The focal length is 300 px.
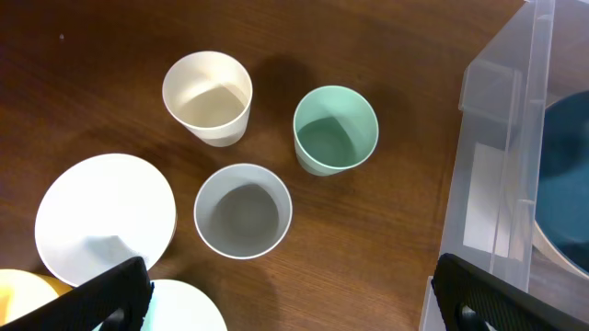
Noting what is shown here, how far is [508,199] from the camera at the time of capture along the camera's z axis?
225mm

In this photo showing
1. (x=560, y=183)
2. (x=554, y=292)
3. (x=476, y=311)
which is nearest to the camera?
(x=476, y=311)

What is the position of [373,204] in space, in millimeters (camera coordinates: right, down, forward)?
(88, 43, 339)

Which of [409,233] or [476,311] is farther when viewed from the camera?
[409,233]

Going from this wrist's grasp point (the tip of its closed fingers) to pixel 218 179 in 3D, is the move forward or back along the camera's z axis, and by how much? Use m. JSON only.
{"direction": "forward", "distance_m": 0.160}

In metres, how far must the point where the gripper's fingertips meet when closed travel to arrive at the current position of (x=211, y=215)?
0.203

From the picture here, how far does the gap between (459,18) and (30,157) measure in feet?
1.846

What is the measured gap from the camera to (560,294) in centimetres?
32.8

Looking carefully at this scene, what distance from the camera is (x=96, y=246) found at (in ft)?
0.979

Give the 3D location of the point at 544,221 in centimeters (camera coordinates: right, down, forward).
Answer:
(28.8, 6.3, 34.2)

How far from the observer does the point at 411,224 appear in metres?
0.337

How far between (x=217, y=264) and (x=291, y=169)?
12.8cm

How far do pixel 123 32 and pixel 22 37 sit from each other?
4.57 inches

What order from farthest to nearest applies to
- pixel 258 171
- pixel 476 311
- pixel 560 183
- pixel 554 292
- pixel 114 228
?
pixel 560 183, pixel 554 292, pixel 114 228, pixel 258 171, pixel 476 311

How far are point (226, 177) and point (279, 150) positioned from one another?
97 millimetres

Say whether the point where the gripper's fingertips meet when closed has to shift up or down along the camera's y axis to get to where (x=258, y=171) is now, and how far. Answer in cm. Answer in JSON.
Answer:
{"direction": "up", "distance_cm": 3.0}

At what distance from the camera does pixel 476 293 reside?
75mm

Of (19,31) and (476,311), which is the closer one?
(476,311)

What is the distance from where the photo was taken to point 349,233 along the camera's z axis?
1.080 feet

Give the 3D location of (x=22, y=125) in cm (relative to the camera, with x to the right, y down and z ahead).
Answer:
(-30.6, -4.6, 33.2)

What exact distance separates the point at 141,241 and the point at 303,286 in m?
0.174

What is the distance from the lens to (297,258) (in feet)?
1.044

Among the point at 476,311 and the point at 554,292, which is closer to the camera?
the point at 476,311

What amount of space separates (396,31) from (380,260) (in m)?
0.297

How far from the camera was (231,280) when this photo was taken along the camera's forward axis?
1.010ft

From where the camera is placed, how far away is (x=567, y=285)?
1.087 feet

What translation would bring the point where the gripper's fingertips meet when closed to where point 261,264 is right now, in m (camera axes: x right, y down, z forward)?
(-0.035, 0.069, 0.219)
